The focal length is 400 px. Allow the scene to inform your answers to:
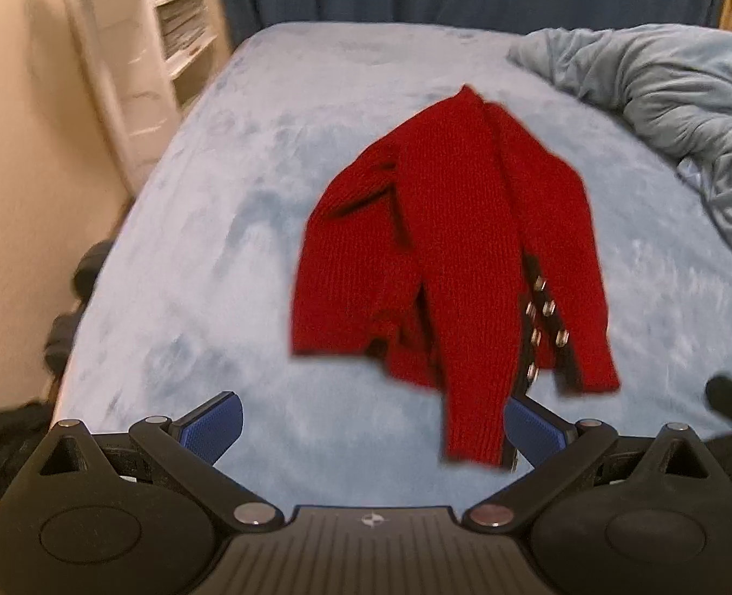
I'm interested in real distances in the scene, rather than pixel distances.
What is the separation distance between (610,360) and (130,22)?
3.998 feet

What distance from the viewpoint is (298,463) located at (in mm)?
305

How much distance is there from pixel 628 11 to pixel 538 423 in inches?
69.38

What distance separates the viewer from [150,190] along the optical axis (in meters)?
0.557

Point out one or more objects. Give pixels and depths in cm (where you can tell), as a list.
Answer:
- rumpled blue blanket (712, 116)
- bed (214, 239): 47.5 cm
- red knit cardigan (441, 239): 41.3 cm

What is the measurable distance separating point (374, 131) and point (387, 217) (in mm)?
261

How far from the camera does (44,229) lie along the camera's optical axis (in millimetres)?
741

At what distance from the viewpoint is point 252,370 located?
357mm

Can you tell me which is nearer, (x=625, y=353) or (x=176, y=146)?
(x=625, y=353)

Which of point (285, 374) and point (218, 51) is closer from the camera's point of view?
point (285, 374)

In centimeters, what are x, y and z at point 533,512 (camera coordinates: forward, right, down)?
(5.9, 2.9, 3.8)

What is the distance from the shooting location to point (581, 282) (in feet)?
1.353

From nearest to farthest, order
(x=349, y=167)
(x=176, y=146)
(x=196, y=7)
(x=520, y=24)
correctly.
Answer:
1. (x=349, y=167)
2. (x=176, y=146)
3. (x=196, y=7)
4. (x=520, y=24)

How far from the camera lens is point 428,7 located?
1.165 metres

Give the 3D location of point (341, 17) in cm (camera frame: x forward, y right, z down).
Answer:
(118.3, -9.3, -100.0)

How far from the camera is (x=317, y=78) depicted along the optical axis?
2.746 feet

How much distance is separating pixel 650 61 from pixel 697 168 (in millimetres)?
247

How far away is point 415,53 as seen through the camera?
97.0 centimetres
